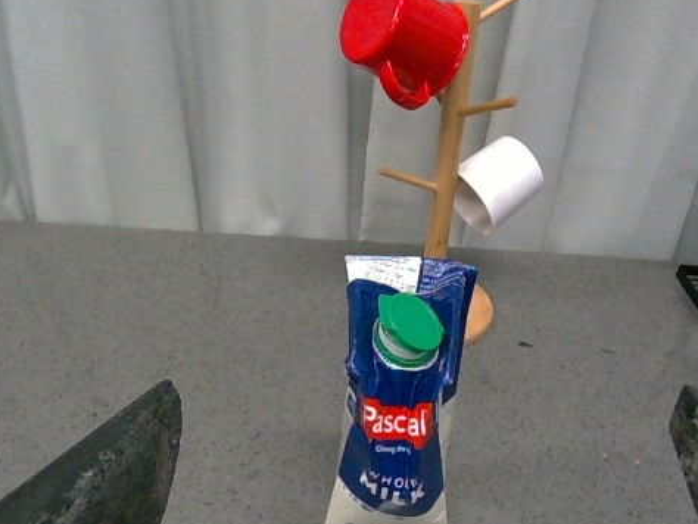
Operator: What's the vertical misalignment between the gripper heading and the cup seen at (408, 36), seen in the wrist cam in centimetres? Tell me briefly.
Robot: Looks like 2.3 centimeters up.
Operator: How far is the cup seen at (408, 36) in front of your fingers, counting only the gripper's forward direction in centimetres? Tell me briefly.
Robot: 36.2 centimeters forward.
